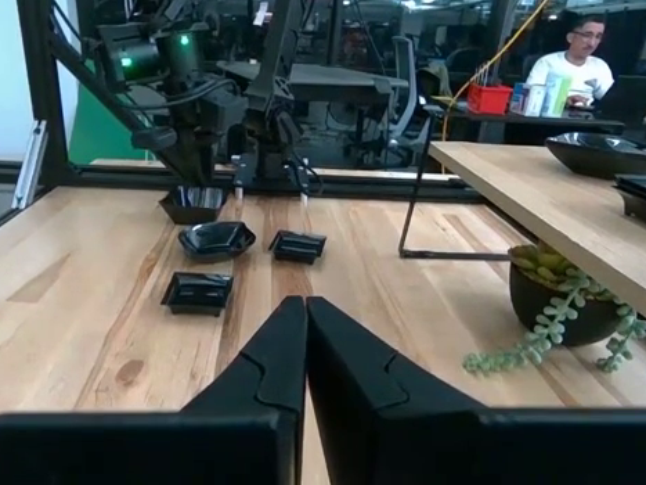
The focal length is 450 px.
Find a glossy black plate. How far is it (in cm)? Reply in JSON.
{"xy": [217, 241], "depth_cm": 51.4}
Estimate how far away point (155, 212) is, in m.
0.649
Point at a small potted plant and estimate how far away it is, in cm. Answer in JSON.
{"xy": [570, 312], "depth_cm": 35.2}
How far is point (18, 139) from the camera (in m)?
3.118
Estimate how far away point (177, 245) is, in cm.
55.1
